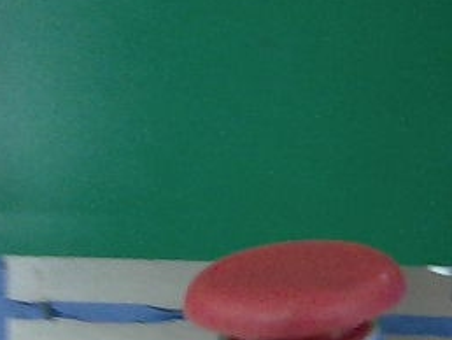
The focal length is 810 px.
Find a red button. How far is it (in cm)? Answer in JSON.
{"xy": [291, 298], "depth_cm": 14.7}
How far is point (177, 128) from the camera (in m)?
0.309
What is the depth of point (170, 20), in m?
0.304
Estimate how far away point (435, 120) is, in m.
0.300
